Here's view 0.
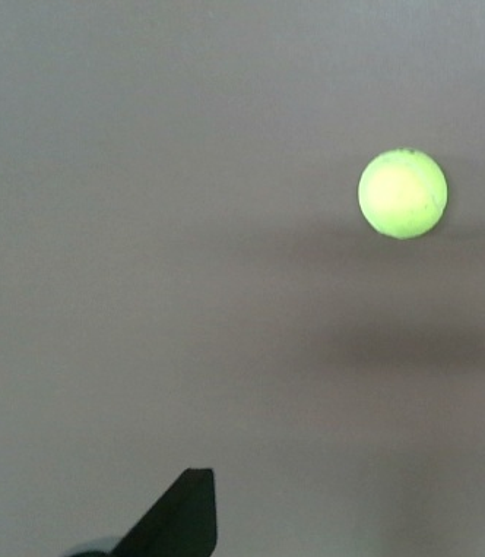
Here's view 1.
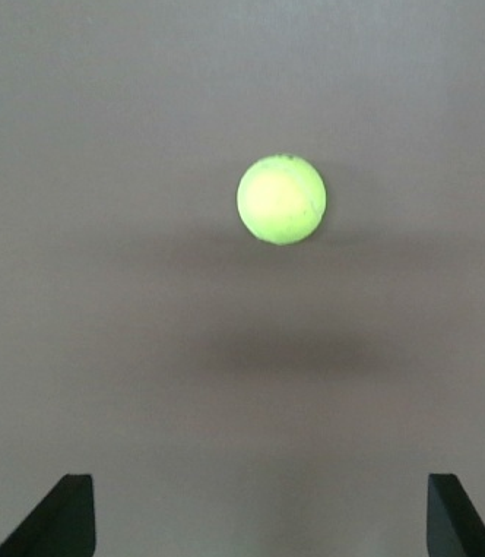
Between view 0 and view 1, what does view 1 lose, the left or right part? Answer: left
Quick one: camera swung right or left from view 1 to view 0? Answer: left
